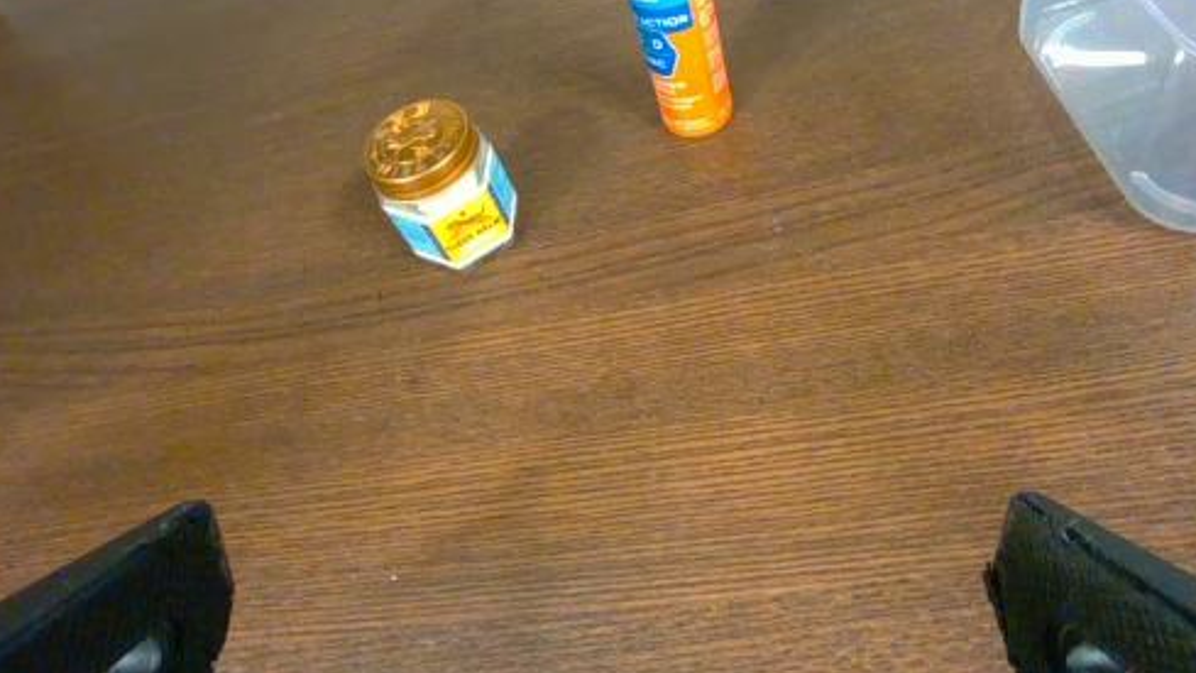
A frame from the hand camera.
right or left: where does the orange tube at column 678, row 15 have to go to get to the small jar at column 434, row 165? left
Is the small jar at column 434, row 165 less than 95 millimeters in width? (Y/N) Y.
